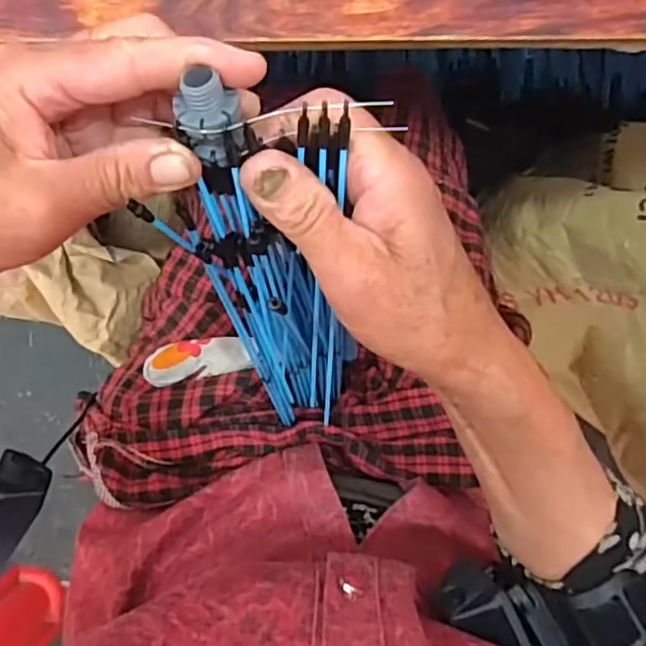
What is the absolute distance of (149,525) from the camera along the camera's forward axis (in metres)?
0.44

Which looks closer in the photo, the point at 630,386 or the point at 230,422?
the point at 230,422

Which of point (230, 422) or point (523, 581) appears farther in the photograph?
point (230, 422)

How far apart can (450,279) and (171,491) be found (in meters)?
0.29

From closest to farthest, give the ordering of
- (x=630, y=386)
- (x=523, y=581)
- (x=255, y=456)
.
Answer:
(x=523, y=581) → (x=255, y=456) → (x=630, y=386)

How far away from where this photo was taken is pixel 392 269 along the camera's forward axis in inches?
9.46

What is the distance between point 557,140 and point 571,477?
794mm

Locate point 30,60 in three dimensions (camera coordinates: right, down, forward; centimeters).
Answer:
(-9.9, -8.9, 20.3)

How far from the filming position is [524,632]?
321 mm

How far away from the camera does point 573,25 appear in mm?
322

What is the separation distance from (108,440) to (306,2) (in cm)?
32.0

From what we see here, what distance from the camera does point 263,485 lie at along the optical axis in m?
0.46

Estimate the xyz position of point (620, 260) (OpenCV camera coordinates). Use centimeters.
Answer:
(31.4, -7.3, 72.9)

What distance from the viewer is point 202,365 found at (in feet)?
1.65

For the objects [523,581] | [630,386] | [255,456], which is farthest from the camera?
[630,386]

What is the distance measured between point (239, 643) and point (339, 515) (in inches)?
5.91

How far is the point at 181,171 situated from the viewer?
22.7 centimetres

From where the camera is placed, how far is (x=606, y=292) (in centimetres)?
82.9

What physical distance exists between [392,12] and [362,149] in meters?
0.13

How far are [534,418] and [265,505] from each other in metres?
0.23

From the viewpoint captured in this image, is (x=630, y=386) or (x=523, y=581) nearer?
(x=523, y=581)

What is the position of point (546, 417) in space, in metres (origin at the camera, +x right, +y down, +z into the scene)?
(0.085, 0.034, 0.270)

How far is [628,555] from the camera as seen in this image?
0.997ft
